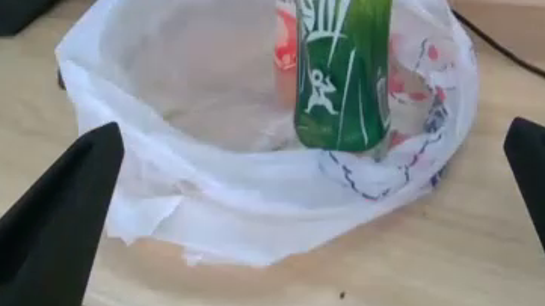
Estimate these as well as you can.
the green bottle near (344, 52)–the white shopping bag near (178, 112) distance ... 16.9 centimetres
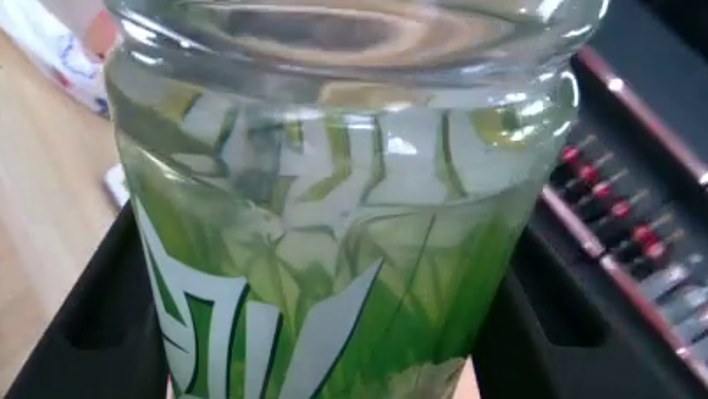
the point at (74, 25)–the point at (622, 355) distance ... 66.8 centimetres
